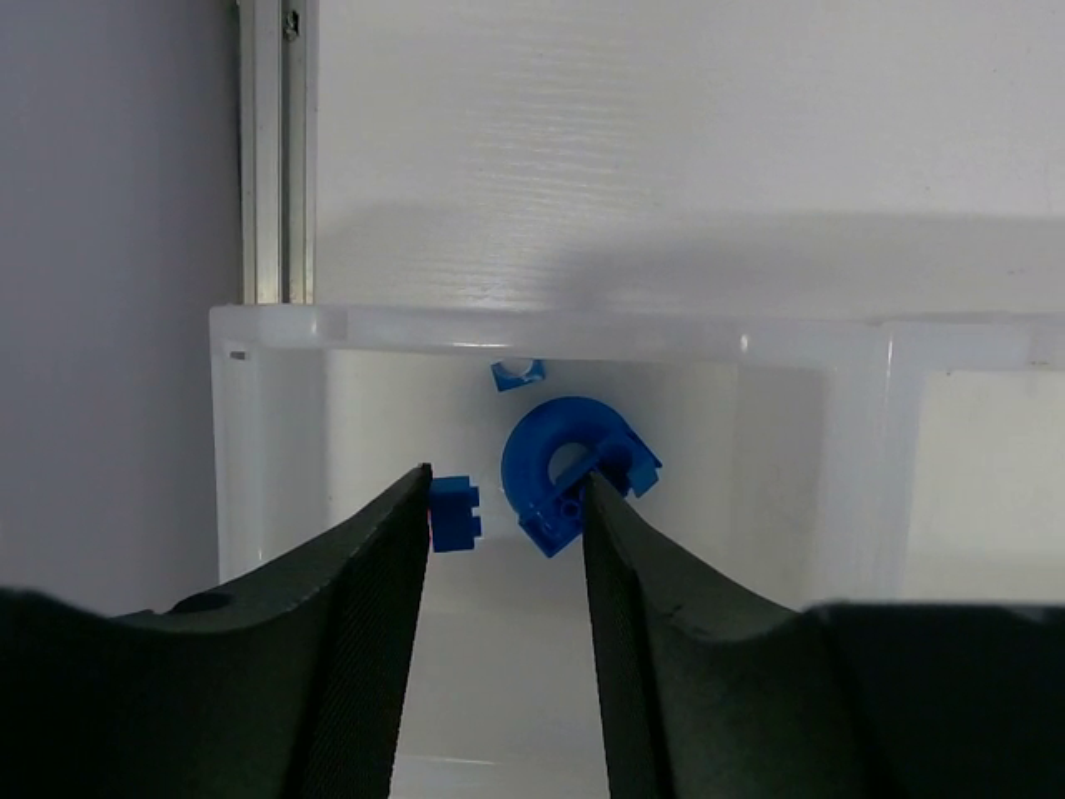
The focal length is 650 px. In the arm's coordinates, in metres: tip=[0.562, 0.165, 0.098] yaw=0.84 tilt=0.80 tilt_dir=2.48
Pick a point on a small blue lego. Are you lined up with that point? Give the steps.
Small blue lego: at (508, 373)
Where the gripper would land if it went straight down: (527, 439)
Gap right in the picture ≈ -0.007 m
Gap up in the picture ≈ 0.021 m
Picture right, in the arm's axes = (cos(yaw), sin(yaw)) = (cos(0.84), sin(0.84)) = (0.667, 0.745)
Picture up, in the arm's axes = (-sin(yaw), cos(yaw)) = (-0.745, 0.667)
Move = gap right × picture right + gap up × picture up = -0.007 × (0.667, 0.745) + 0.021 × (-0.745, 0.667) = (-0.020, 0.009) m
New position = tip + move = (0.562, 0.165) + (-0.020, 0.009) = (0.542, 0.174) m
Distance to move = √((-0.020)² + 0.009²) = 0.022 m
Lined up (within 0.02 m)? 0.022 ≥ 0.02, so no
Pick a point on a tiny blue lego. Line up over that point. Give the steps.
Tiny blue lego: at (453, 498)
Where the gripper would land if it went straight down: (527, 439)
Gap right in the picture ≈ -0.010 m
Gap up in the picture ≈ -0.002 m
Picture right, in the arm's axes = (cos(yaw), sin(yaw)) = (cos(0.84), sin(0.84)) = (0.667, 0.745)
Picture up, in the arm's axes = (-sin(yaw), cos(yaw)) = (-0.745, 0.667)
Move = gap right × picture right + gap up × picture up = -0.010 × (0.667, 0.745) + (-0.002) × (-0.745, 0.667) = (-0.005, -0.009) m
New position = tip + move = (0.562, 0.165) + (-0.005, -0.009) = (0.557, 0.156) m
Distance to move = √((-0.005)² + (-0.009)²) = 0.010 m
Lined up already (within 0.02 m)? 0.010 < 0.02, so yes
